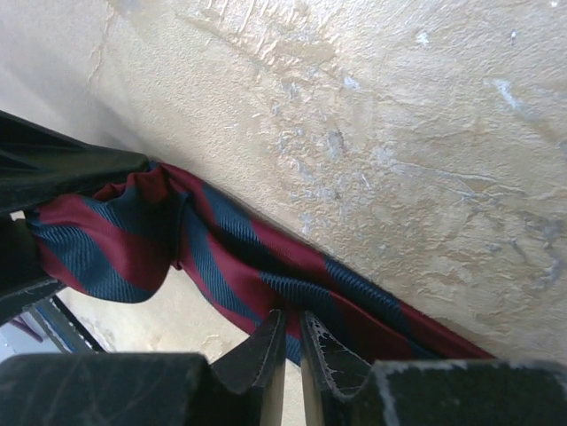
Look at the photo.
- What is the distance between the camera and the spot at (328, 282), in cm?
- Around 13.2 cm
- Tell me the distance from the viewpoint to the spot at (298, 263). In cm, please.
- Around 13.7 cm
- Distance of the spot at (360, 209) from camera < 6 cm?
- No
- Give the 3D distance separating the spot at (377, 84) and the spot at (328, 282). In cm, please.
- Around 6.7 cm
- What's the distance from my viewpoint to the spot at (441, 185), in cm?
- Around 9.6 cm
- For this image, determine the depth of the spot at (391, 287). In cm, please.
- Around 12.1 cm
